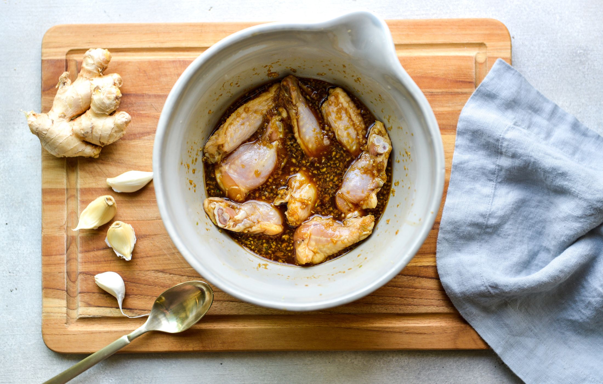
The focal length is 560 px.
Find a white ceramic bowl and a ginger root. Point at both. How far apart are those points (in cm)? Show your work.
White ceramic bowl: pixel (332, 62), depth ~ 44.4 cm
Ginger root: pixel (83, 111), depth ~ 48.4 cm
Offset across the image ~ 21.6 cm
Depth offset = 48.4 - 44.4 = 4.0 cm
Total distance = sqrt(offset across the image**2 + depth offset**2) = sqrt(21.6**2 + 4.0**2) = 22.0 cm
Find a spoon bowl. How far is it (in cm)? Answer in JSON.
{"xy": [179, 307], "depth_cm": 47.9}
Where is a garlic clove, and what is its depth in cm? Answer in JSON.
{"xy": [114, 288], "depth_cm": 47.7}
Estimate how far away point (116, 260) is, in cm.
48.8
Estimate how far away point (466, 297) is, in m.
0.485
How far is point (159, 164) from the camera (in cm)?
40.4
